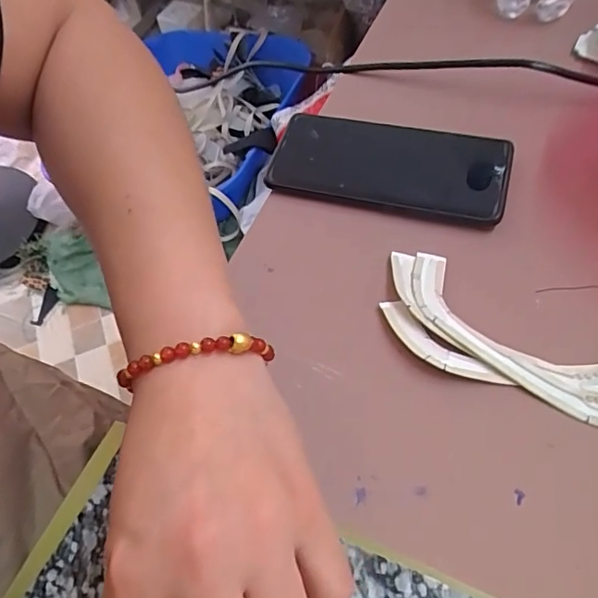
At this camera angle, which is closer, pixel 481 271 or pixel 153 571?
pixel 153 571

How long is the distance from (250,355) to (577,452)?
17.8 centimetres

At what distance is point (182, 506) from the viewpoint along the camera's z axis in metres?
0.166

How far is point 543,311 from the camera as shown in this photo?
30.8cm

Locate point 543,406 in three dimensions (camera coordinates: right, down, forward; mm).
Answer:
(131, 58, 277)

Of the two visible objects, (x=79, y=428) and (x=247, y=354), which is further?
(x=79, y=428)

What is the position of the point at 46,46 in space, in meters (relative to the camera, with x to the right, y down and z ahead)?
(-0.122, -0.122, 0.252)

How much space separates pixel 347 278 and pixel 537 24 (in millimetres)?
313

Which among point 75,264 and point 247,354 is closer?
point 247,354

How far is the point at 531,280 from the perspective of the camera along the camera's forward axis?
321 millimetres

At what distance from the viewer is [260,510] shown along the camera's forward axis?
175mm

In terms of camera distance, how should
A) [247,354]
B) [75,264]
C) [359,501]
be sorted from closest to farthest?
1. [247,354]
2. [359,501]
3. [75,264]

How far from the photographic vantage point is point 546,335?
29.8 centimetres

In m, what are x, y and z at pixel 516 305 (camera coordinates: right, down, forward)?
(0.130, 0.004, 0.311)

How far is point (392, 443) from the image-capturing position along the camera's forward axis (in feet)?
0.894

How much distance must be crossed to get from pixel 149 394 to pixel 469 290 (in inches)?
8.19

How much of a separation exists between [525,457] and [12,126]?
12.75 inches

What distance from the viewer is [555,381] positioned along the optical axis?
0.281 metres

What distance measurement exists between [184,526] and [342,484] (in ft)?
0.395

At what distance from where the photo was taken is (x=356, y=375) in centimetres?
29.5

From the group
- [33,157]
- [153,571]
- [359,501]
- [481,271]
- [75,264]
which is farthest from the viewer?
[33,157]

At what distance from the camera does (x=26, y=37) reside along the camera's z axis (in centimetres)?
24.7

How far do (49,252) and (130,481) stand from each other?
114.3 cm
